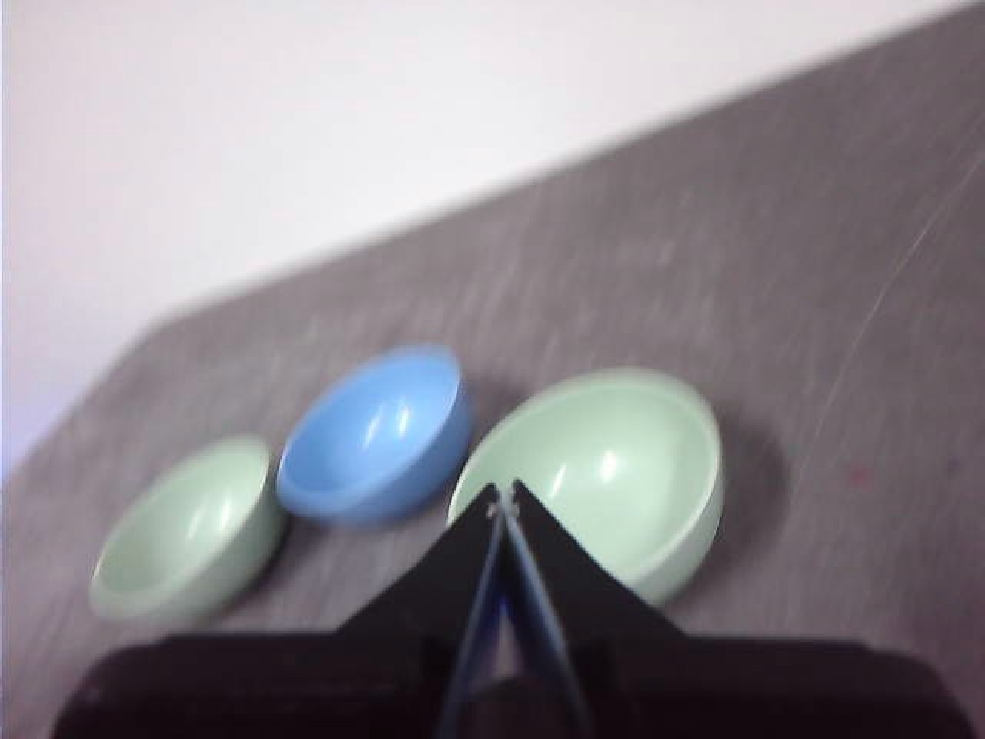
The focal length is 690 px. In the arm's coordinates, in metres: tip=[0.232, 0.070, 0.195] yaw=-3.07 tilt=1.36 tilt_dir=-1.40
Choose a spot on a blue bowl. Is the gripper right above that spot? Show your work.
Blue bowl: pixel (379, 434)
Going straight down, the gripper lands: below the picture
Error right in the picture ≈ -0.178 m
Error up in the picture ≈ 0.297 m
Picture right, in the arm's axes = (cos(yaw), sin(yaw)) = (cos(-3.07), sin(-3.07)) = (-0.997, -0.072)
Picture up, in the arm's axes = (-sin(yaw), cos(yaw)) = (0.072, -0.997)
Move = error right · picture right + error up · picture up = -0.178 · (-0.997, -0.072) + 0.297 · (0.072, -0.997) = (0.199, -0.283) m
Goal = tip + move = (0.232, 0.070) + (0.199, -0.283) = (0.431, -0.213) m
Distance to move = √(0.199² + (-0.283)²) = 0.346 m
Lined up (within 0.02 m)? 0.346 ≥ 0.02, so no
